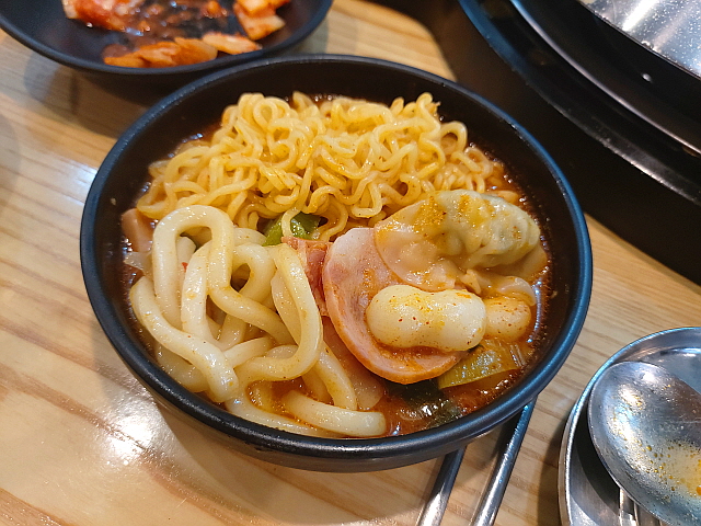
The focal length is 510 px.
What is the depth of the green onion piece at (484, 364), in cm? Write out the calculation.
Endpoints: (437, 380), (521, 356)
Physical size ~ 2.7 cm
Apparent size = sqrt((521 - 437)**2 + (380 - 356)**2) = 87 px
Distance from the camera = focal length * physical size / apparent size = 510 * 2.7 / 87 = 15.8 cm
